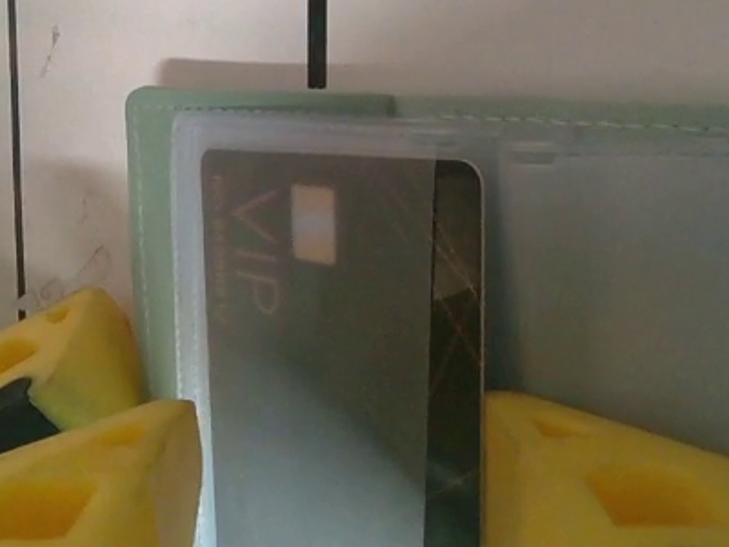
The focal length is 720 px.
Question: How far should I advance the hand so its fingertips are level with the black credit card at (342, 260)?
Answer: Around 24mm to go.

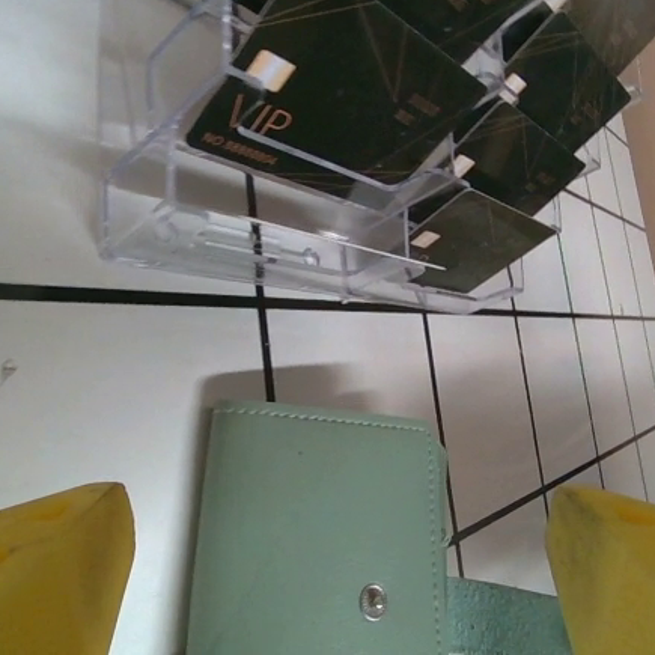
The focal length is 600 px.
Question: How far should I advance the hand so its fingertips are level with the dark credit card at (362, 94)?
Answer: Around 104mm to go.

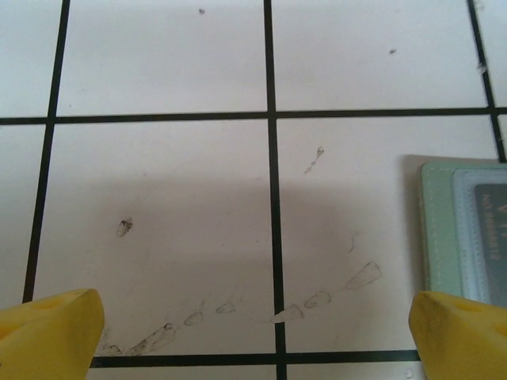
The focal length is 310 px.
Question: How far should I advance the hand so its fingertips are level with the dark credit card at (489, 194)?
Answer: Around 40mm to go.

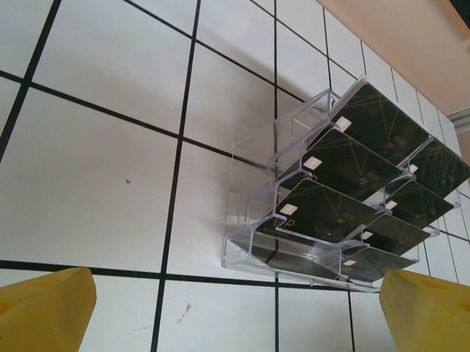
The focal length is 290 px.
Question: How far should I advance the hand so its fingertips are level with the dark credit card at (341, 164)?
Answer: Around 112mm to go.

